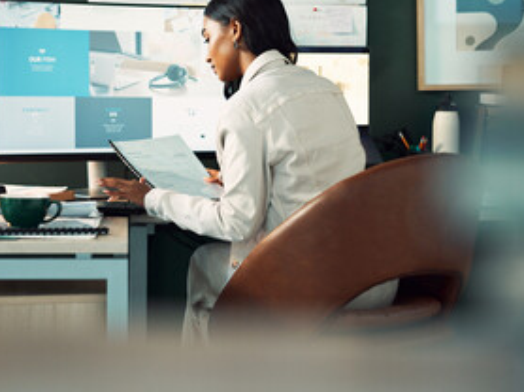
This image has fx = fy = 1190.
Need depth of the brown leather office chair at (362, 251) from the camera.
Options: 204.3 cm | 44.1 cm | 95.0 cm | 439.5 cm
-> 204.3 cm
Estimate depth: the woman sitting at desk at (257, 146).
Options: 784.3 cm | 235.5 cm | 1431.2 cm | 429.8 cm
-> 235.5 cm
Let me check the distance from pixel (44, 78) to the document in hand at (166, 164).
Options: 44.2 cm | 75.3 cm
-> 44.2 cm
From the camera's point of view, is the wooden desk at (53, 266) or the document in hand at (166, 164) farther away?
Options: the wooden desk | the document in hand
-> the document in hand
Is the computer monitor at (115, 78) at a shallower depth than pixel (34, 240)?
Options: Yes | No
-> No
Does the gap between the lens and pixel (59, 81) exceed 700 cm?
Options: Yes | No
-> No
